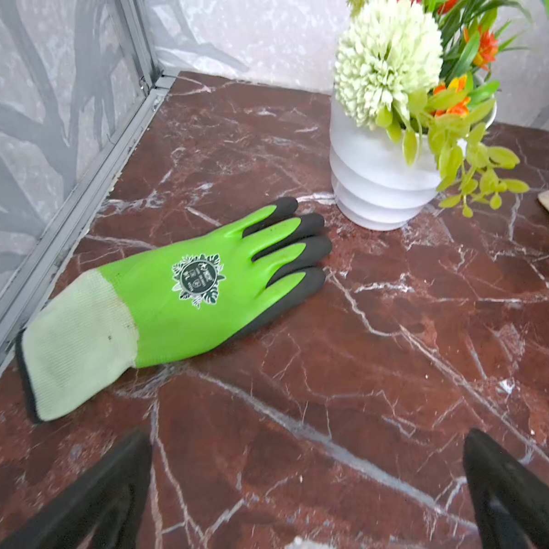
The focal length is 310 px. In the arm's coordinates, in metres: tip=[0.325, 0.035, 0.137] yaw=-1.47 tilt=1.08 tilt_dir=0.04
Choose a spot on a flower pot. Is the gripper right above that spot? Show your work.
Flower pot: at (383, 189)
Where the gripper would land: (286, 476)
Offset right in the image: about 0.067 m
Offset up in the image: about 0.186 m
Image right, in the arm's axes = (cos(yaw), sin(yaw)) = (cos(-1.47), sin(-1.47)) = (0.101, -0.995)
Image up, in the arm's axes = (-sin(yaw), cos(yaw)) = (0.995, 0.101)
Move = offset right * image right + offset up * image up = 0.067 * (0.101, -0.995) + 0.186 * (0.995, 0.101) = (0.192, -0.048) m
New position = tip + move = (0.325, 0.035) + (0.192, -0.048) = (0.517, -0.013) m
Length of the move = sqrt(0.192^2 + (-0.048)^2) = 0.198 m
Lined up (within 0.02 m)? 0.198 >= 0.02, so no
